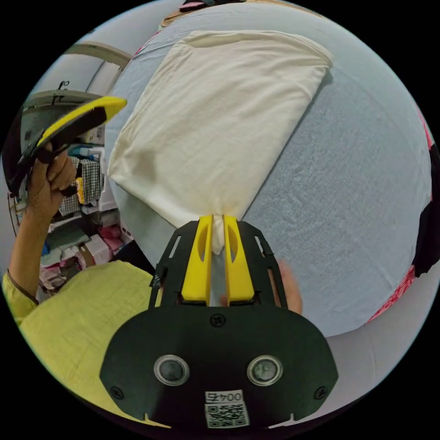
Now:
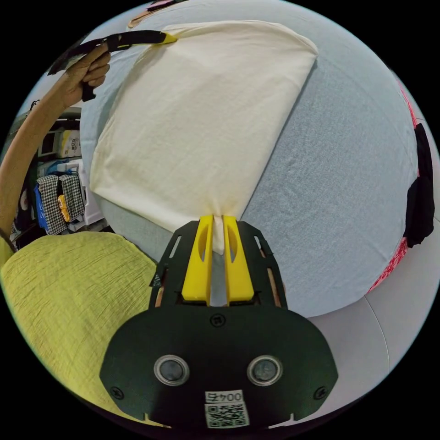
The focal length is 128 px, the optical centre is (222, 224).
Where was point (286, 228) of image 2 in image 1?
[287, 238]
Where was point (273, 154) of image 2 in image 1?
[279, 159]
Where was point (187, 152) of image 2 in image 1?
[197, 151]
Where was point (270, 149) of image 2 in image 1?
[275, 154]
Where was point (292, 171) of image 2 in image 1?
[298, 178]
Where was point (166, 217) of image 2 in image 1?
[172, 211]
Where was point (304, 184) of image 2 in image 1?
[310, 193]
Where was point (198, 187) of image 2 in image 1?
[203, 185]
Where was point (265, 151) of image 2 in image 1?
[270, 155]
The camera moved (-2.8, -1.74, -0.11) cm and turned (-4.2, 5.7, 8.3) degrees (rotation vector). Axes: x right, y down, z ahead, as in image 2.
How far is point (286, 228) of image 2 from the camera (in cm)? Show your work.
Match in image 1: (287, 238)
Lens distortion: too large to triangulate
Depth by eye ~ 26.1 cm
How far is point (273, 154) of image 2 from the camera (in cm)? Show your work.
Match in image 1: (279, 159)
Lens distortion: too large to triangulate
Depth by eye ~ 20.6 cm
